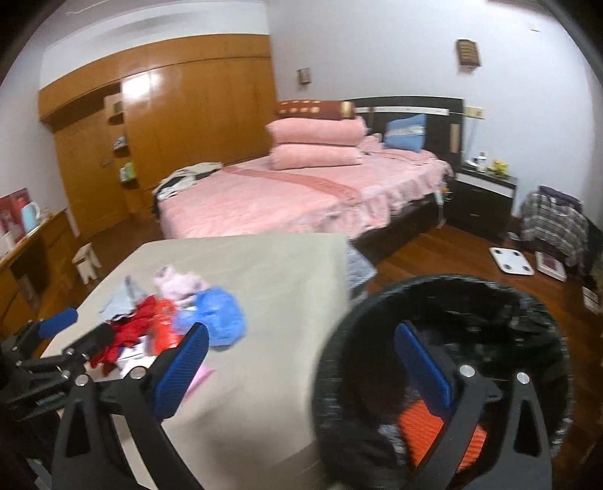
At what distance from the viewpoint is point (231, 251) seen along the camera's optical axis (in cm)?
48.3

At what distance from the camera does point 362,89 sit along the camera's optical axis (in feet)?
6.413

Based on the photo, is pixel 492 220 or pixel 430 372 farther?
pixel 492 220

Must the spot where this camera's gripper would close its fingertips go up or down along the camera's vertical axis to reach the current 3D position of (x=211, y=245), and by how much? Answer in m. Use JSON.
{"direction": "up", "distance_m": 0.064}

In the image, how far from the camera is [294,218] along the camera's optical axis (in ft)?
2.647

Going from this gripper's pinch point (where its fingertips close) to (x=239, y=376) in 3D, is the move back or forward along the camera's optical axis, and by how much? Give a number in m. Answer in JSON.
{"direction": "forward", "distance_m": 0.100}

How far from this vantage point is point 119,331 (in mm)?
231

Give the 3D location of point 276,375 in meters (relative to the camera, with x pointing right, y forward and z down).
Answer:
(-0.027, 0.228, 0.128)

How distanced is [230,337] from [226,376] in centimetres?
5.0

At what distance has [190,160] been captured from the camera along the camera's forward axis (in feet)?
9.051

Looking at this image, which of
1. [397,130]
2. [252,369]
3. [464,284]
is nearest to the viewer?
[252,369]

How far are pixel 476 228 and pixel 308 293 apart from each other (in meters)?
1.635

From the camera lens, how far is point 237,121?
115.46 inches

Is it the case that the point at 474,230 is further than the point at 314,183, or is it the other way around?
the point at 474,230

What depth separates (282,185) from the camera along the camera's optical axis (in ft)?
3.592

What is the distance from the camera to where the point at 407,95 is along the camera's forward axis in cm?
161.1

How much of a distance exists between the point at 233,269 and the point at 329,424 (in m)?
0.327

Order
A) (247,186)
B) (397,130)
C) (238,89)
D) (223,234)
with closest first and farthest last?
(223,234)
(247,186)
(397,130)
(238,89)

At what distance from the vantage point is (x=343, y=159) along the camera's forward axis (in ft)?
4.384

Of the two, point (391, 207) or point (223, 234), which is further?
point (391, 207)

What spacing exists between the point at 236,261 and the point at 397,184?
101.7 cm

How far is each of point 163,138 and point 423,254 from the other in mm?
3204

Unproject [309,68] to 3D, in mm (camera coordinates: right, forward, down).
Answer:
(99, 2331, -2527)

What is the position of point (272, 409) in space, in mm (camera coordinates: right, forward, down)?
(-29, 192, 151)

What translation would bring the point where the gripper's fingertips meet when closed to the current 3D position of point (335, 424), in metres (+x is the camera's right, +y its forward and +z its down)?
(0.027, 0.026, 0.103)

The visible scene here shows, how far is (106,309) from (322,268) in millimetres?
351

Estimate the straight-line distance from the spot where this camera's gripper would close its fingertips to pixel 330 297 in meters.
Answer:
0.211
